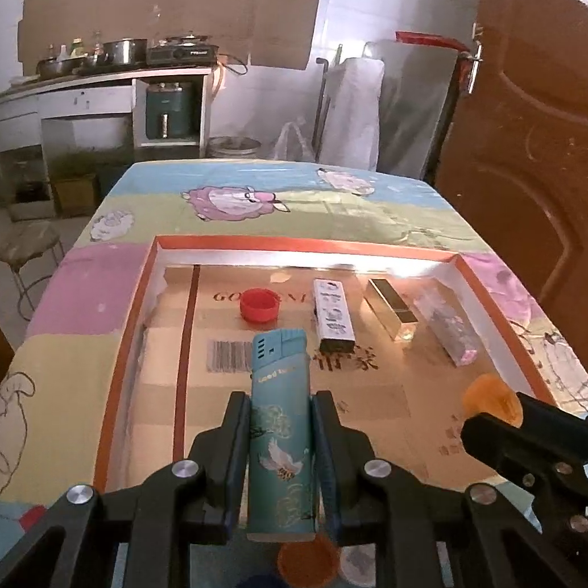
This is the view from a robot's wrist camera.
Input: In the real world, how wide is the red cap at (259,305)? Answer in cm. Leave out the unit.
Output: 2.8
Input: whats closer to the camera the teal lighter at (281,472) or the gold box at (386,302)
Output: teal lighter
